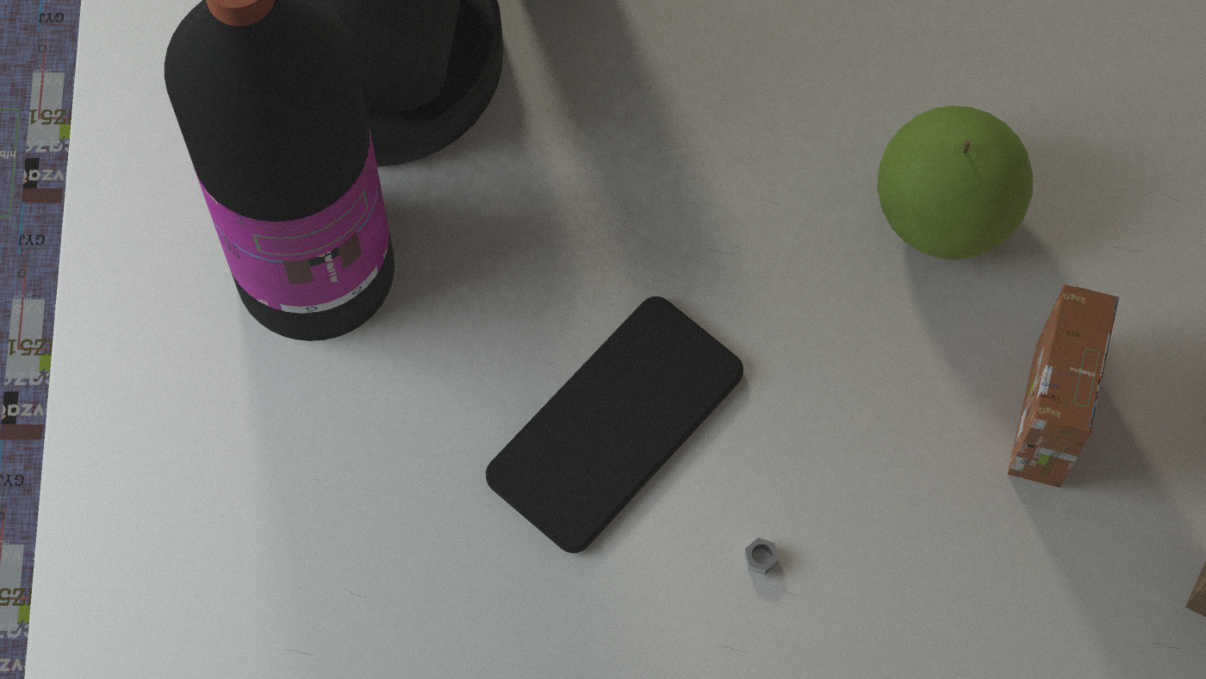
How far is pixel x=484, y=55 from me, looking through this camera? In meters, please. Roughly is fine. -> 1.3
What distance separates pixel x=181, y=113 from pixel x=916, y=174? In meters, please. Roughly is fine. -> 0.4
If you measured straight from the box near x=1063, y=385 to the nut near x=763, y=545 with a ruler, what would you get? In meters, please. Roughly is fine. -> 0.2
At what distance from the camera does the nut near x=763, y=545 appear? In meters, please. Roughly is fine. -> 1.3
